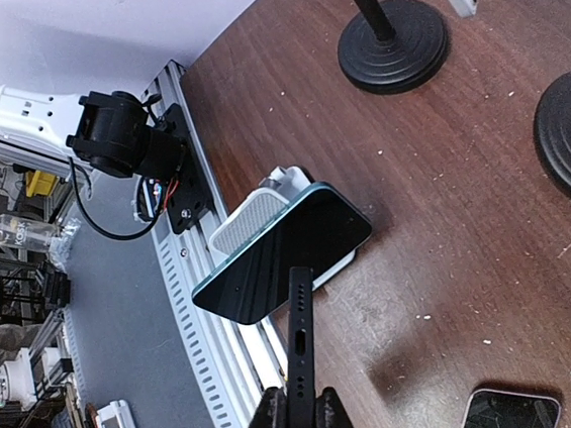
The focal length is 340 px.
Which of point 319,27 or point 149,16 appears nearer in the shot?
point 319,27

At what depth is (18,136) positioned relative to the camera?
0.938 ft

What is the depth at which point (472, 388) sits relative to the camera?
20.2 centimetres

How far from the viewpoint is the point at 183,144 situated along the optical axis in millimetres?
425

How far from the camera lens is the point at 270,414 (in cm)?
7.4

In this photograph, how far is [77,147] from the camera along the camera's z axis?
30.5 centimetres

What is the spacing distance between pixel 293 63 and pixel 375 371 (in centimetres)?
32.8

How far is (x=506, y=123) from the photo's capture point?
0.225 meters

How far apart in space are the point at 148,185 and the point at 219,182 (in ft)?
0.523

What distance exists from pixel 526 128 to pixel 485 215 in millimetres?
79

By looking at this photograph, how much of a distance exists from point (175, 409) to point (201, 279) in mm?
175

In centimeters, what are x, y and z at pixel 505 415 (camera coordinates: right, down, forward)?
(15.3, 14.1, 17.6)

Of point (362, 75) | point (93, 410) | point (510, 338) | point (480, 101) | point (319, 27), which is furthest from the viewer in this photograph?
point (93, 410)

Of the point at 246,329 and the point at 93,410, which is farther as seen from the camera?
the point at 93,410

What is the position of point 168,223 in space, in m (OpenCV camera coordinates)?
(-0.153, 0.012, 0.431)

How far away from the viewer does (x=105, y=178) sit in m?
0.583

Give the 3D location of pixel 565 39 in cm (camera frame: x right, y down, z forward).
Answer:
(24.0, -15.2, 19.9)

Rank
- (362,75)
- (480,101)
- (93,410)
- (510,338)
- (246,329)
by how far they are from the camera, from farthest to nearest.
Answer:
(93,410) > (246,329) > (362,75) > (480,101) > (510,338)

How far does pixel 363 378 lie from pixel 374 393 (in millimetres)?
16

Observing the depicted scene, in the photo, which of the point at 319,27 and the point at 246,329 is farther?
the point at 319,27

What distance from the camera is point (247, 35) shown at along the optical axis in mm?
431

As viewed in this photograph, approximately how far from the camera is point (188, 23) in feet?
1.604

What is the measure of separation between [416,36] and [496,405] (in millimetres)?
309
